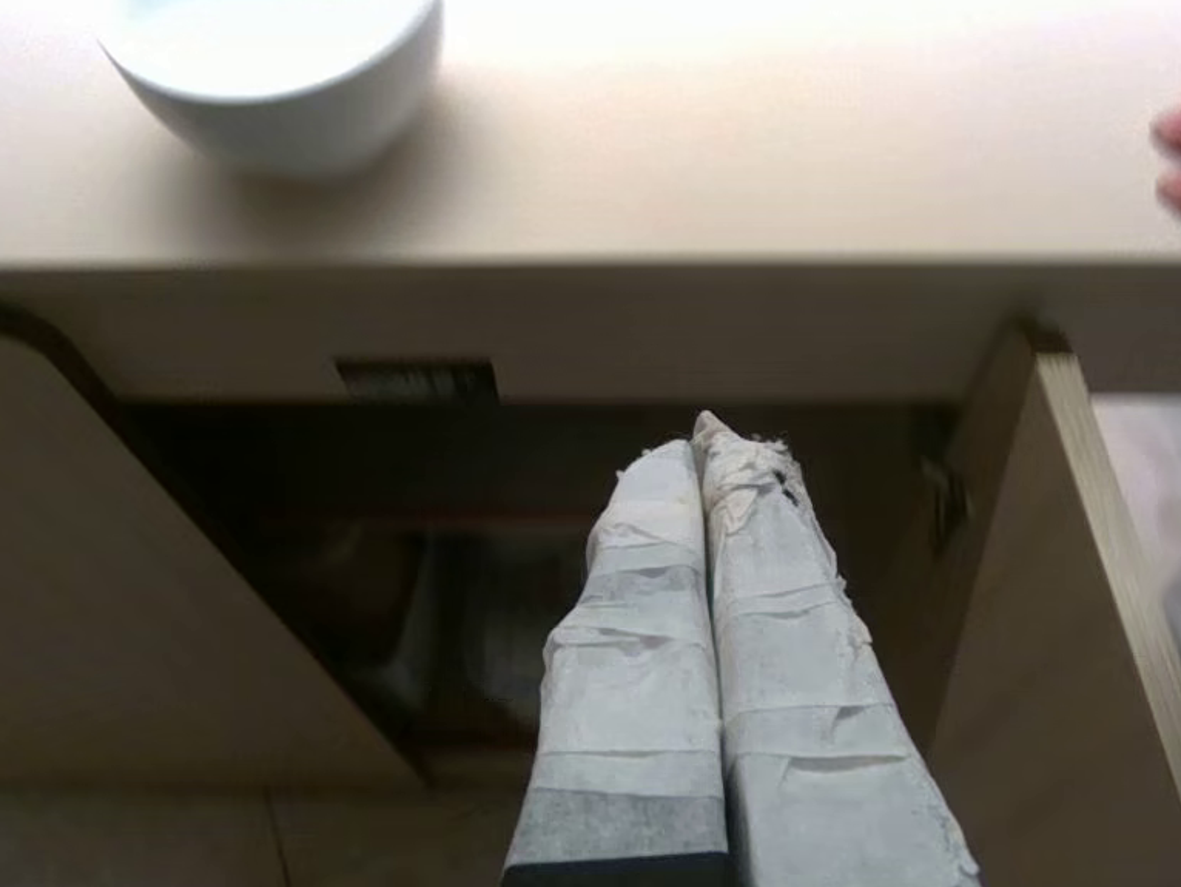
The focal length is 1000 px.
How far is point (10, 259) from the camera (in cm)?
35.6
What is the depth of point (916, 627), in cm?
53.5
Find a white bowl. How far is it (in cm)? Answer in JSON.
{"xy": [276, 51], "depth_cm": 36.6}
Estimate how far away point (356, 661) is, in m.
0.94
